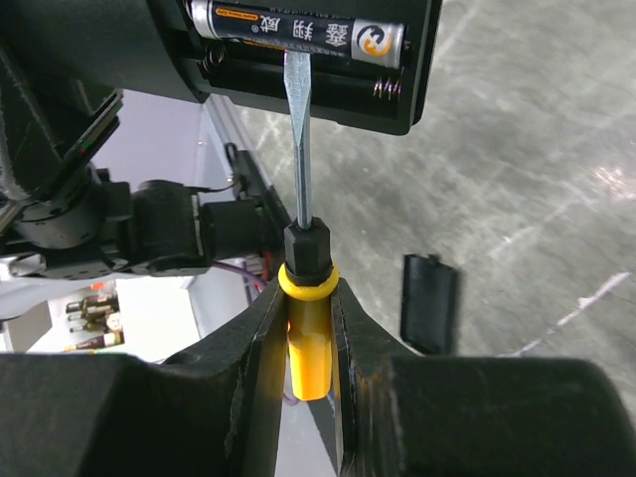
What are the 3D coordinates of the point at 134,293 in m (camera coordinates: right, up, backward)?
(-1.252, -0.376, -2.554)

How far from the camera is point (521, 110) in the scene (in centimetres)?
17.0

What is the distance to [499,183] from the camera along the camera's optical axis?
0.183 meters

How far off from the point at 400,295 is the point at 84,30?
20.1cm

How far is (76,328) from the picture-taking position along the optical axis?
8.301 feet

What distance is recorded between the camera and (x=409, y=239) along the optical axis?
242 mm

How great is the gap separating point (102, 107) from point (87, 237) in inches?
5.10

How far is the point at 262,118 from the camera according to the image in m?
0.427

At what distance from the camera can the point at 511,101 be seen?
173 mm

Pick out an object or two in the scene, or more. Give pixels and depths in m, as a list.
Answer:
- marble table (537, 169): 0.166 m
- battery cover (429, 303): 0.228 m
- remote control (328, 91): 0.096 m
- screwdriver (309, 248): 0.112 m

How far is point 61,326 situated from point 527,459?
10.255 feet

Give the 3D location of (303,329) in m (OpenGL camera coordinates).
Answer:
(-0.007, -0.031, -0.130)

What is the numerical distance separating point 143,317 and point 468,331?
2.609 m

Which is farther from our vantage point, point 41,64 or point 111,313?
point 111,313

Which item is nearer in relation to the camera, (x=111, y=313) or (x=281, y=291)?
(x=281, y=291)

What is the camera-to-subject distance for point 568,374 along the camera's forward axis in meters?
0.033

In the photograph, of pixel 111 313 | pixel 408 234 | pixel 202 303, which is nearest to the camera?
pixel 408 234

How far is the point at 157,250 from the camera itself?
342mm
